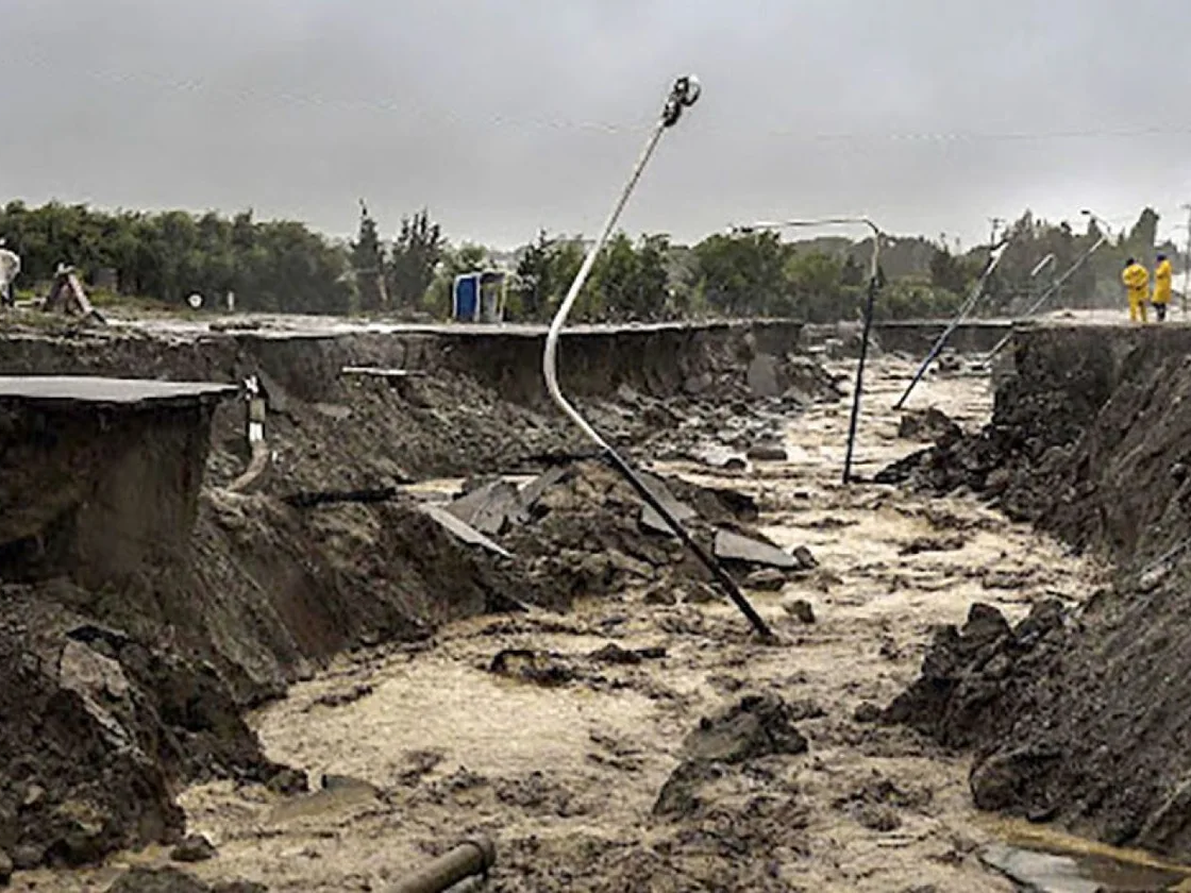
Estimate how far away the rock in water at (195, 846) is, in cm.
734.0
